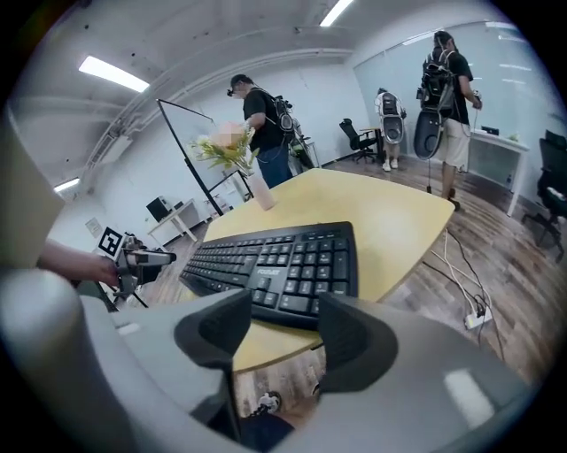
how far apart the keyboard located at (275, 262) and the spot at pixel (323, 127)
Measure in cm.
Best guess: 401.9 cm.
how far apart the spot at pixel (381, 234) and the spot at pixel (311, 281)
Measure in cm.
Best guess: 16.4 cm.
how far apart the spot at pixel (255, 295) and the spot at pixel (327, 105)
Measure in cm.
Best guess: 432.3 cm.
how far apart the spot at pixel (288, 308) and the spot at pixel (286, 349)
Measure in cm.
Best guess: 6.0 cm.
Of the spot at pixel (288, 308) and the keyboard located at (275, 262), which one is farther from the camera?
The keyboard located at (275, 262).
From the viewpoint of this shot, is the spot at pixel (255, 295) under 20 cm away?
yep
